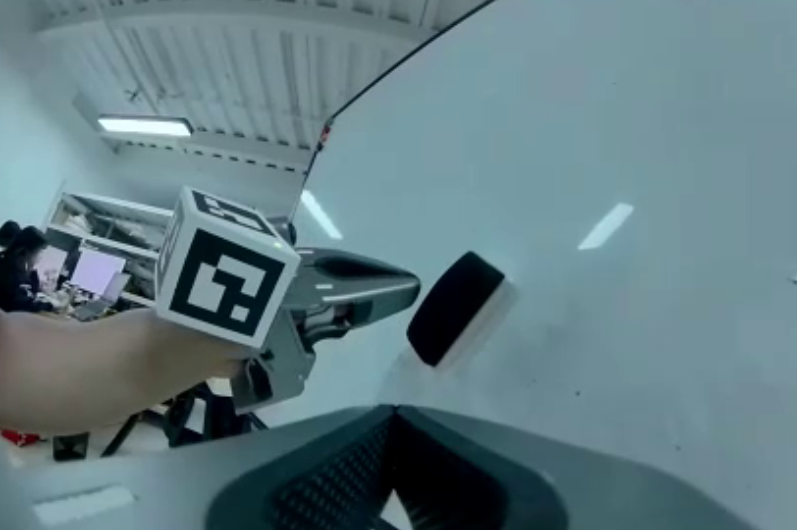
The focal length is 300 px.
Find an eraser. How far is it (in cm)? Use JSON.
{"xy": [452, 305], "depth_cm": 27.8}
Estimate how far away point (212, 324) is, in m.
0.150
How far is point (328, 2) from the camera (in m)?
1.553
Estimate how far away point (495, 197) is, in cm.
32.8
